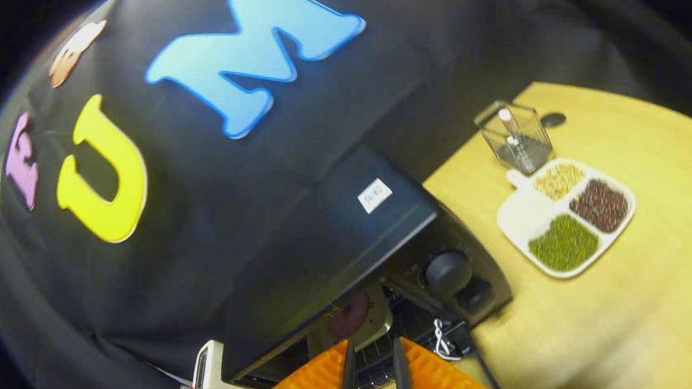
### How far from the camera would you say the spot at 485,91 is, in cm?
48 cm

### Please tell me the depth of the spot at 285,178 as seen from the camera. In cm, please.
49 cm

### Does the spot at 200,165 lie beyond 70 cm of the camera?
no

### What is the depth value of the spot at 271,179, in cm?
49 cm

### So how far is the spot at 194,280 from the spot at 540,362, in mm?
670 mm

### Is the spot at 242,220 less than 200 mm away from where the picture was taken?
no

